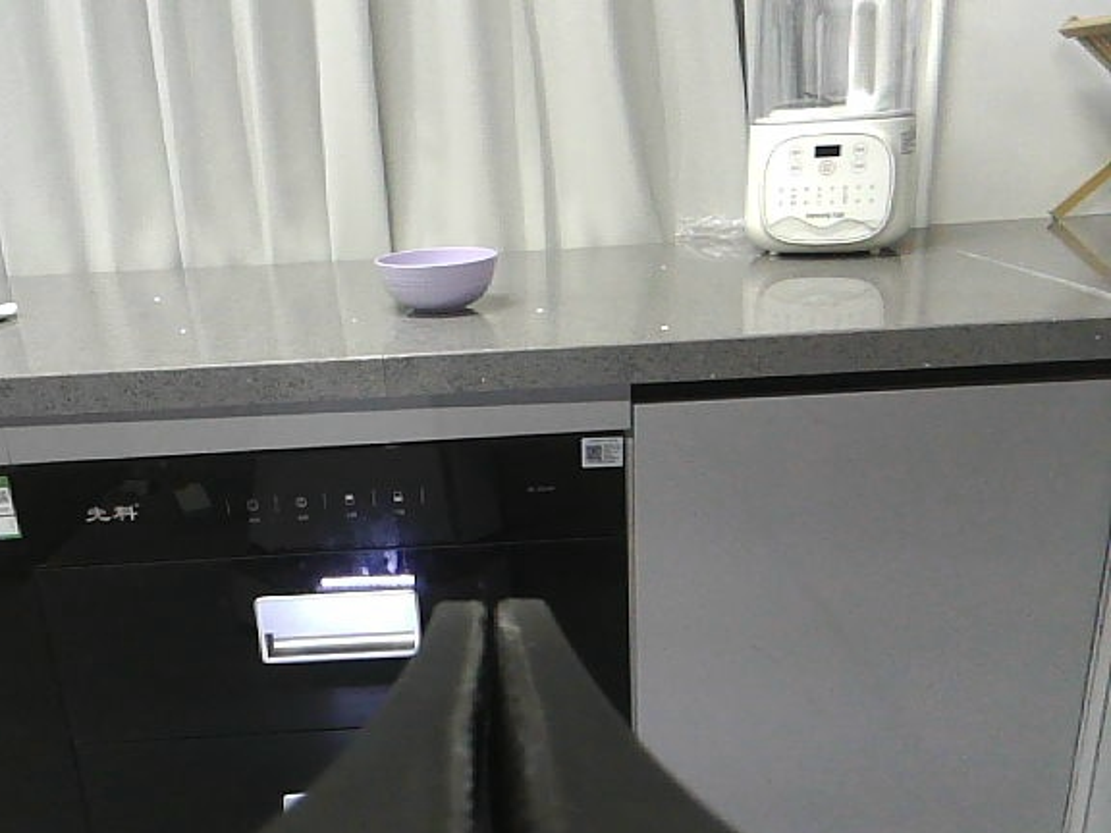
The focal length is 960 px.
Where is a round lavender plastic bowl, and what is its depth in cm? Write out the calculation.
Location: (431, 278)
Endpoints: (382, 278), (490, 278)
Span in the image = 490 - 382 = 108 px
Physical span ≈ 11.4 cm
Depth = focal length · physical span / span in the image = 960 · 11.4 / 108 = 101.3 cm
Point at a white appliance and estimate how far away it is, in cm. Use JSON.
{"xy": [834, 126], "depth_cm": 116.0}
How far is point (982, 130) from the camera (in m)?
1.403
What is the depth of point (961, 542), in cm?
93.3
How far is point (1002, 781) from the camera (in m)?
1.029
